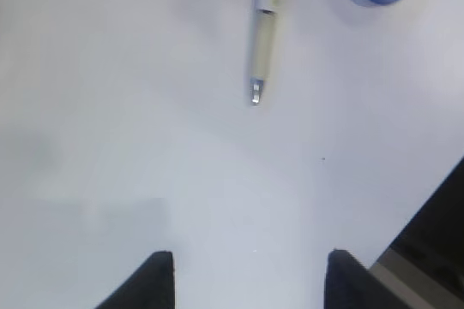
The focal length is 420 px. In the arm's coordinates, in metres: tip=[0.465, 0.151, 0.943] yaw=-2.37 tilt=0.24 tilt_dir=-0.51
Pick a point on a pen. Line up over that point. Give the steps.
Pen: pixel (261, 68)
Spot straight below the gripper: (264, 184)
Error right in the picture ≈ -0.003 m
Error up in the picture ≈ 0.074 m
Picture right, in the arm's axes = (cos(yaw), sin(yaw)) = (cos(-2.37), sin(-2.37)) = (-0.717, -0.697)
Picture up, in the arm's axes = (-sin(yaw), cos(yaw)) = (0.697, -0.717)
Move = error right * picture right + error up * picture up = -0.003 * (-0.717, -0.697) + 0.074 * (0.697, -0.717) = (0.054, -0.051) m
Target = tip + move = (0.465, 0.151) + (0.054, -0.051) = (0.519, 0.100) m
Length of the move = sqrt(0.054^2 + (-0.051)^2) = 0.074 m
Lined up before the move (within 0.02 m)? 0.074 >= 0.02, so no
